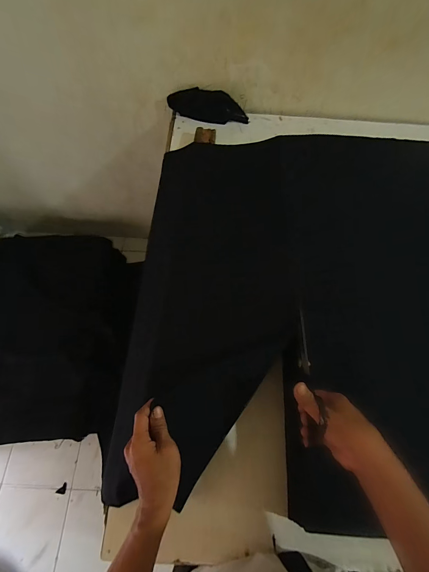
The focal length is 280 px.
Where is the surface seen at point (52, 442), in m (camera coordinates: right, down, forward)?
(-0.718, 0.693, 1.234)

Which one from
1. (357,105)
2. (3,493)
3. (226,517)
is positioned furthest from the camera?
(3,493)

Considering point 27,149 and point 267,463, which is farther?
point 27,149

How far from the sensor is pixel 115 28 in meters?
0.841

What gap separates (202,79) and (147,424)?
102.7cm

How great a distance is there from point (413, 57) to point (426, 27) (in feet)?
0.258

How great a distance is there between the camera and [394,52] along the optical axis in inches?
33.28

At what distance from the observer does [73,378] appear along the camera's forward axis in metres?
1.273

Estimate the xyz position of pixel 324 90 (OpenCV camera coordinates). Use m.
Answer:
(0.374, -0.665, 0.948)

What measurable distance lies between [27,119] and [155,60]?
60.8cm

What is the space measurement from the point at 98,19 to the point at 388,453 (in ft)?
4.072

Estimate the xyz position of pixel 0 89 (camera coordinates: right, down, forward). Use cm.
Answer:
(-77.4, -70.8, 100.5)

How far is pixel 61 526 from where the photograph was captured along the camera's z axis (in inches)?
44.52

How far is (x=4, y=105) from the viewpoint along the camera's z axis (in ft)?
3.497

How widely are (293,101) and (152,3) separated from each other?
1.693 feet

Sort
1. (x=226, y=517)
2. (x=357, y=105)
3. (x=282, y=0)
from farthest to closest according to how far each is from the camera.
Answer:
(x=357, y=105) > (x=282, y=0) > (x=226, y=517)

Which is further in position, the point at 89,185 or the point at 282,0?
the point at 89,185

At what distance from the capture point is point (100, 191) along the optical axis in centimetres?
146.0

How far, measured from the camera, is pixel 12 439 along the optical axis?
115.6 centimetres

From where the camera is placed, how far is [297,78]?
92.5 centimetres

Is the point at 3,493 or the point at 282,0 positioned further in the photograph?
the point at 3,493

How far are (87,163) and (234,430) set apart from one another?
1.313 metres

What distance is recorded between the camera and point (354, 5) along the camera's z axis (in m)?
0.761
